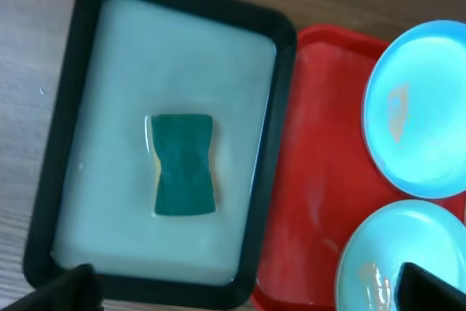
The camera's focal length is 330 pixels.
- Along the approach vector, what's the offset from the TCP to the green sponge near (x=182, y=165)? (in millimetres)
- 183 mm
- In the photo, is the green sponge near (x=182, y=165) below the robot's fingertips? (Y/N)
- N
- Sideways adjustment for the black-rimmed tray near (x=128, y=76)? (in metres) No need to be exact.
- left by 0.11 m
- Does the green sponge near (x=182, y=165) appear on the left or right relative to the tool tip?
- left
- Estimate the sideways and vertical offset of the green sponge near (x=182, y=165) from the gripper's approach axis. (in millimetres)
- left by 57 mm; down by 51 mm
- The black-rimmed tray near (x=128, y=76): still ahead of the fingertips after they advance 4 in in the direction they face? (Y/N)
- Y
